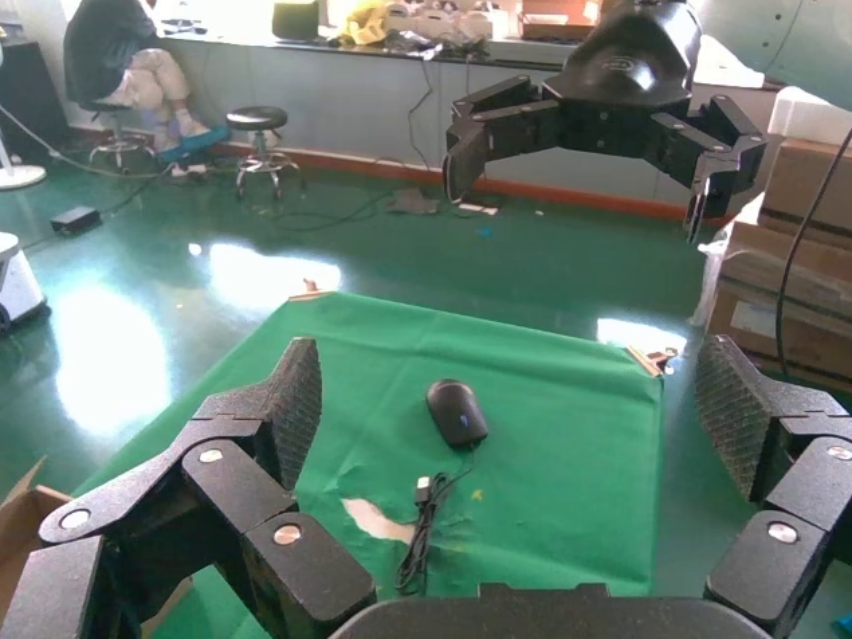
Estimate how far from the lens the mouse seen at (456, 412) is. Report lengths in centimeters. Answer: 71.0 centimeters
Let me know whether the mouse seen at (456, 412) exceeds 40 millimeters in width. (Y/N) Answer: Y
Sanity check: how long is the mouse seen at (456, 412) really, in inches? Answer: 3.7 inches
